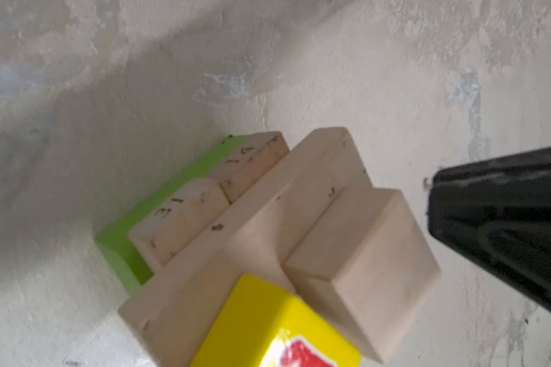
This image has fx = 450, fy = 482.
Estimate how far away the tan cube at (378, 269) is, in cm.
11.4
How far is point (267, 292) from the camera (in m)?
0.101
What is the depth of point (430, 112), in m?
0.244
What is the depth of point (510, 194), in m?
0.101
